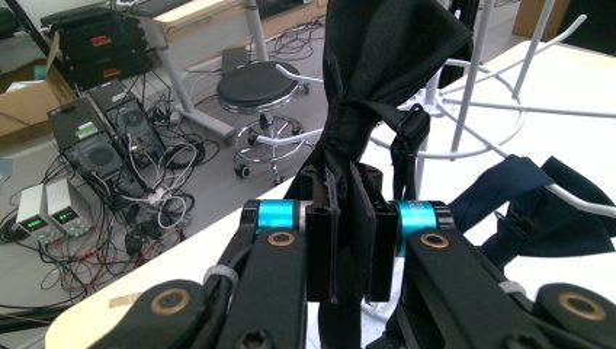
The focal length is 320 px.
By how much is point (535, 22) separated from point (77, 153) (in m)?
2.49

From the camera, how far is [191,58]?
5.338 feet

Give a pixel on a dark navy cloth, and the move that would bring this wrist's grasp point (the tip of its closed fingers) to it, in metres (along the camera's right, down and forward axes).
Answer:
[536, 211], offset (0.111, 0.012, 0.051)

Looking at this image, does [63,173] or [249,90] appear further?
[63,173]

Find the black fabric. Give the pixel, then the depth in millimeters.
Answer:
(378, 66), 98 millimeters

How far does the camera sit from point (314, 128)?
5.356 ft

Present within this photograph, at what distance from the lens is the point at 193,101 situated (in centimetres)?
200.6

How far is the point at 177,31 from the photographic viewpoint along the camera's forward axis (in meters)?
1.53

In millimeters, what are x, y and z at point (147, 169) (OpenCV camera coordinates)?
(-783, -24, 1530)

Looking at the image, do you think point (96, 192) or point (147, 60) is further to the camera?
point (147, 60)

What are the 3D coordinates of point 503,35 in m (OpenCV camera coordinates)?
(1.280, -0.909, 2.051)

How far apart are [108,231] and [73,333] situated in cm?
111.8

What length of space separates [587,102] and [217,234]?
1.949 feet

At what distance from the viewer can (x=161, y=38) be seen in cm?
145.0

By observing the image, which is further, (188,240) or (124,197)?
(124,197)

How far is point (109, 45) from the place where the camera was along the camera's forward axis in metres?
2.16

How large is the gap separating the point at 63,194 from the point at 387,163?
1.40 metres

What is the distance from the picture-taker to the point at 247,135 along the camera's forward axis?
1.62 meters

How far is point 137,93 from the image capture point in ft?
7.14
